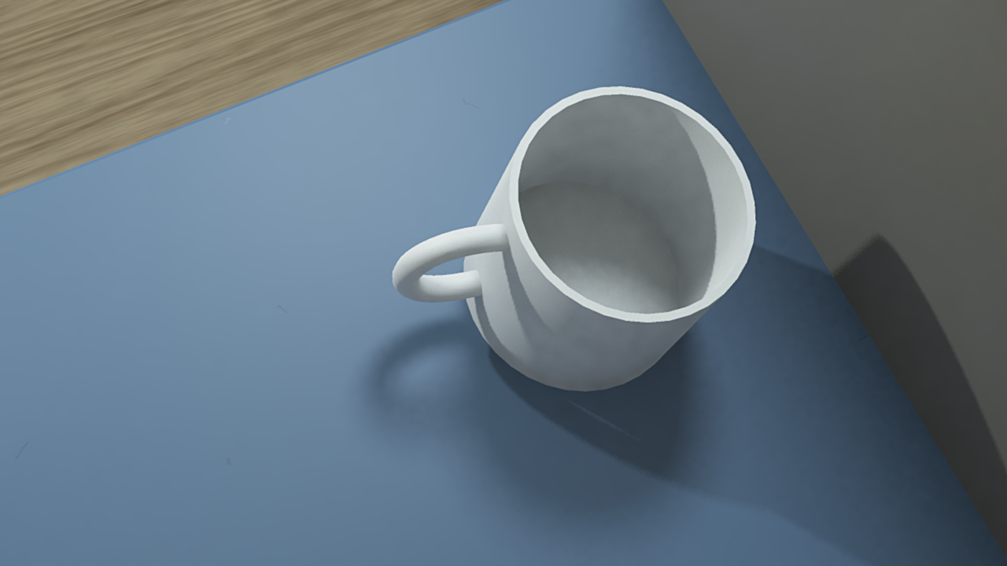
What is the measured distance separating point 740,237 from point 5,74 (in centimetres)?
96.0

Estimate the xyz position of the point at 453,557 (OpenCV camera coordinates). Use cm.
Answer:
(-1.8, 10.0, 59.7)

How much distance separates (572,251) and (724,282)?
0.093 metres

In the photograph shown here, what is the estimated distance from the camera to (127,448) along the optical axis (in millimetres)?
585

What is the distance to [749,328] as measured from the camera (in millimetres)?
657

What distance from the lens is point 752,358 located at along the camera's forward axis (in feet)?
2.140

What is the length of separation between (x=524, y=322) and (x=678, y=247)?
0.290 ft

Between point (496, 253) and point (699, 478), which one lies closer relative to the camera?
point (496, 253)

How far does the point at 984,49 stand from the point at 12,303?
352 millimetres

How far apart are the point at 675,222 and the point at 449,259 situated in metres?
0.117

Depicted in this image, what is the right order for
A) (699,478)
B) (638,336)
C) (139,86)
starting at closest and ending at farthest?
1. (638,336)
2. (699,478)
3. (139,86)

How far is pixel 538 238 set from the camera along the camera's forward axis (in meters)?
0.646

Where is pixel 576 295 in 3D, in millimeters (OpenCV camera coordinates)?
(25, 4, 555)

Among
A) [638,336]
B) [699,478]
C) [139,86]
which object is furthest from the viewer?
[139,86]

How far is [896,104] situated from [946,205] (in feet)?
0.134

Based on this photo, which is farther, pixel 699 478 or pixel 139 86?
pixel 139 86

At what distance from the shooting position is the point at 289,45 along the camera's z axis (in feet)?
4.763

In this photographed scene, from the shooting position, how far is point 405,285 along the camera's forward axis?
582 mm

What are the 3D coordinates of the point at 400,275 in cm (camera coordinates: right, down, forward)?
(-3.7, -0.3, 57.8)

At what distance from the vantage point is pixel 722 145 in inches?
23.19

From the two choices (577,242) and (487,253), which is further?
(577,242)

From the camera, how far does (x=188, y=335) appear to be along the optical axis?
605 mm

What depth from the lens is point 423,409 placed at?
614 millimetres
